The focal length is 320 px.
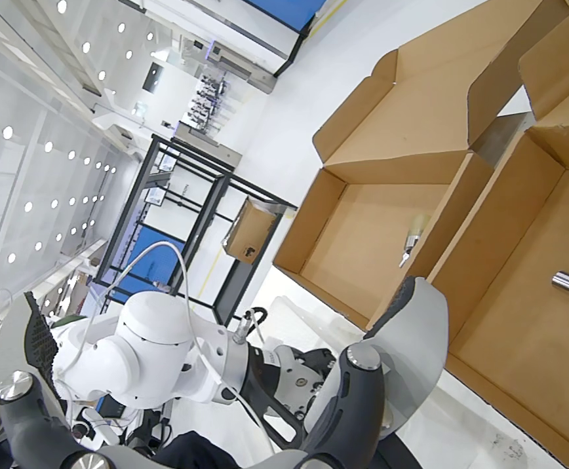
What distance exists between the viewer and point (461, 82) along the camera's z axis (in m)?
0.444

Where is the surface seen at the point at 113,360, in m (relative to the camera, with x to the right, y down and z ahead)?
(-0.155, 0.114, 0.251)

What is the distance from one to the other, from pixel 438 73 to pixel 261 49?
13.730ft

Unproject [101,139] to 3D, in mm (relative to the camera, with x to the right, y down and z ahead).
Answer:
(-3445, -1804, 5431)

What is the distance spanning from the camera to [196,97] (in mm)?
5221

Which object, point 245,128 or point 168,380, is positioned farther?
point 245,128

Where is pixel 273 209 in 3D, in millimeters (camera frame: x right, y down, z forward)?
(-74, -115, 1484)

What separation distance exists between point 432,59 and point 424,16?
67.42 inches

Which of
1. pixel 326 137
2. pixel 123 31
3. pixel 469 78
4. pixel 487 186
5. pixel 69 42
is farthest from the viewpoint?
pixel 123 31

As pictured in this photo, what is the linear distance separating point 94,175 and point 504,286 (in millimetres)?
6445

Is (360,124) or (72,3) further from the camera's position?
(72,3)

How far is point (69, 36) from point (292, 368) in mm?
5372

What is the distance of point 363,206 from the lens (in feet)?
1.893

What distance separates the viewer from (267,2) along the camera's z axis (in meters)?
3.810

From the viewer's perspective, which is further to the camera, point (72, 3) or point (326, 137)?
point (72, 3)

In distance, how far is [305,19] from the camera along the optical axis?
12.716 feet

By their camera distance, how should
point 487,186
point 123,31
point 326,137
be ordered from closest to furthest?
point 487,186 → point 326,137 → point 123,31

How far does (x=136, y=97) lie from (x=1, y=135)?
2.333 metres

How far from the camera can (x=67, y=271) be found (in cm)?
473.6

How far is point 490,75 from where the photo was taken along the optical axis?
34.5cm

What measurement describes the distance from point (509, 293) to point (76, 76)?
621.9 centimetres

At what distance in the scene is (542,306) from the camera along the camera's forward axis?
0.963 ft

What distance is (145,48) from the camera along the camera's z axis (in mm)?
5143
